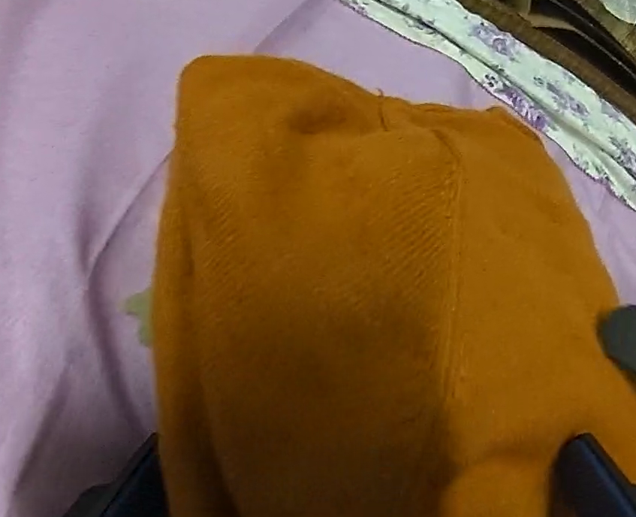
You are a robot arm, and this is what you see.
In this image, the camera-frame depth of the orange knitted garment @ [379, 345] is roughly 85 mm.
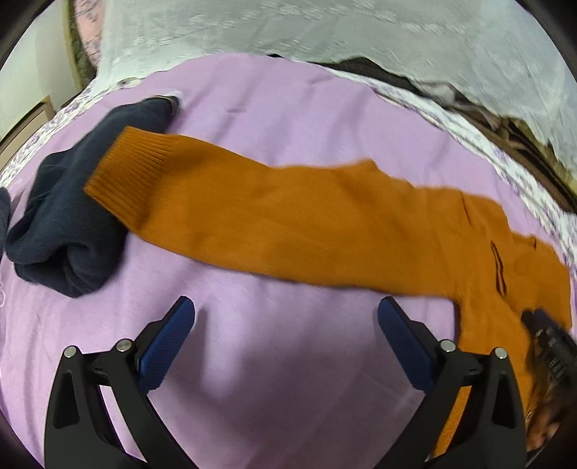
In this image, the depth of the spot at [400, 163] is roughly 218 mm.
